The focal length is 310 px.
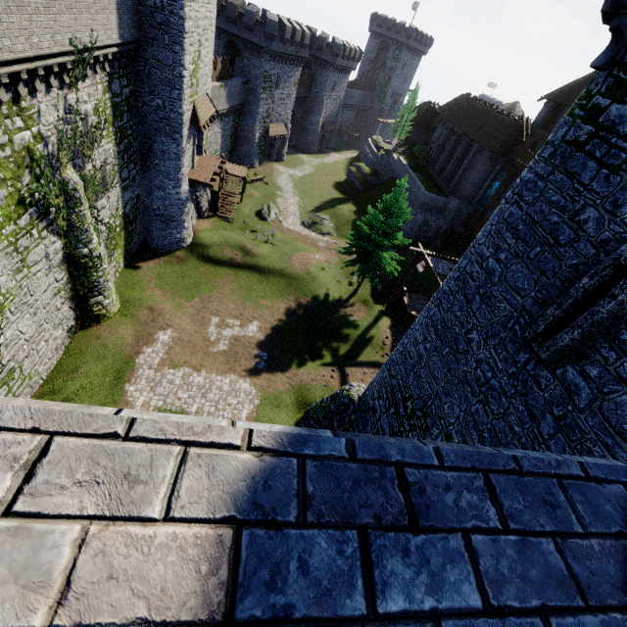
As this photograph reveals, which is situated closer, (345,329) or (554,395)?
(554,395)

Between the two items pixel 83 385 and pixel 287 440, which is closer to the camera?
pixel 287 440

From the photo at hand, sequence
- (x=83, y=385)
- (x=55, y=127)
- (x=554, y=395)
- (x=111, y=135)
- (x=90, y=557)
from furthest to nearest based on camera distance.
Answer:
(x=111, y=135)
(x=83, y=385)
(x=55, y=127)
(x=554, y=395)
(x=90, y=557)

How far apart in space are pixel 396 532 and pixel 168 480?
0.72 metres

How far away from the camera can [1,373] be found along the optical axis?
13148 mm

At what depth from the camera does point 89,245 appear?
55.1 feet

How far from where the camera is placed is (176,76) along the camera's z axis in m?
19.9

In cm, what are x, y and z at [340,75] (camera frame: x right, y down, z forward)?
(494, -4360, 5753)

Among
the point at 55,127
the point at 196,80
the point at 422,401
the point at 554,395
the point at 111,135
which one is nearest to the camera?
the point at 554,395

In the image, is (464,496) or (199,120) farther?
(199,120)

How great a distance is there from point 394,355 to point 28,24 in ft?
56.5

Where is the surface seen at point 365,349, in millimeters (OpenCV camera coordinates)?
(4174, 2848, 24969)

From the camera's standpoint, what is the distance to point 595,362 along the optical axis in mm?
5543

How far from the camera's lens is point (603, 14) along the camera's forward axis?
20.2 ft

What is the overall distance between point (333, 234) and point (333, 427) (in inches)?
1122

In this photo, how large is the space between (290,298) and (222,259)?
7215 mm

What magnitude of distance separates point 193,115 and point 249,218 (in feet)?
41.3

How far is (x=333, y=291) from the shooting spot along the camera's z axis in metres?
29.6

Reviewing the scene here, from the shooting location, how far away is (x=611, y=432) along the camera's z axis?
5.12m

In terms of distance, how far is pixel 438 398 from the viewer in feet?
30.8

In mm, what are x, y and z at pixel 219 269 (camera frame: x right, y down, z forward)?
(-8314, -3874, 27859)

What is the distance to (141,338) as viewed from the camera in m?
19.7

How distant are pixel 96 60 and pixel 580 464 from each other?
22288mm
